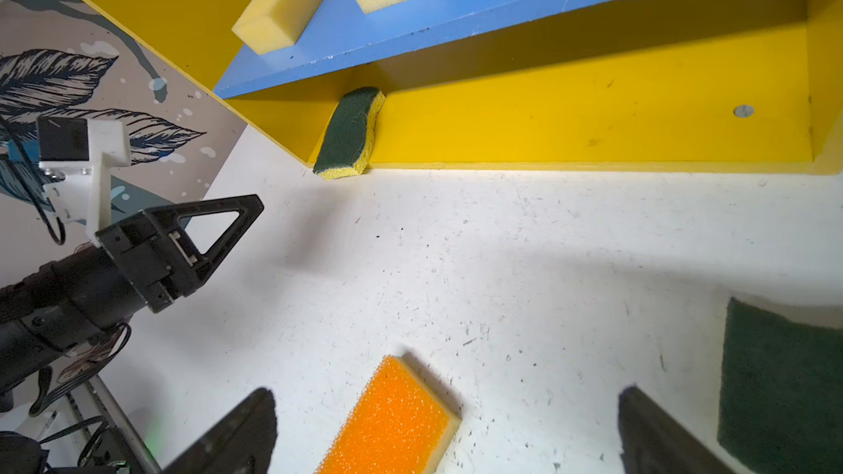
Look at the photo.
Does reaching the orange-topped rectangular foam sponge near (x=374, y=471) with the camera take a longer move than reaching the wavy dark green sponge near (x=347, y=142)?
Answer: no
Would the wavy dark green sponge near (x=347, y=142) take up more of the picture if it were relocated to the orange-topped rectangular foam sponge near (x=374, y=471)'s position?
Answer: yes
